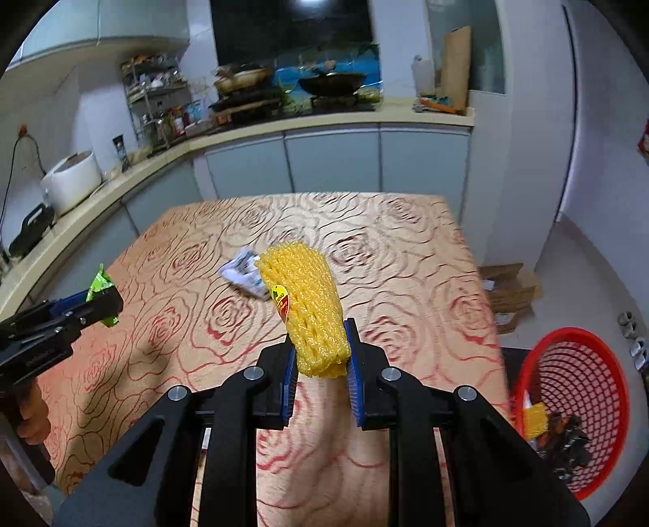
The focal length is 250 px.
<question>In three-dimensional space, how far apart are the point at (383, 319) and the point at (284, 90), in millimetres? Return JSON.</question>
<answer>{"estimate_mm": 1446}</answer>
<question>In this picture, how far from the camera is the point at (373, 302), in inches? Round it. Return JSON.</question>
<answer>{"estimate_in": 10}</answer>
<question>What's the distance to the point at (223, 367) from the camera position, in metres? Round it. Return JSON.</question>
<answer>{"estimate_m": 0.21}</answer>
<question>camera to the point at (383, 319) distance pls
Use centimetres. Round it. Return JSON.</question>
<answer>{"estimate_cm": 24}</answer>
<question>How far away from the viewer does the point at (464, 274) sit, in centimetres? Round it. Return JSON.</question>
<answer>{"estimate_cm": 27}</answer>
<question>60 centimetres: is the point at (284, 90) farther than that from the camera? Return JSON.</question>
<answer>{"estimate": true}</answer>
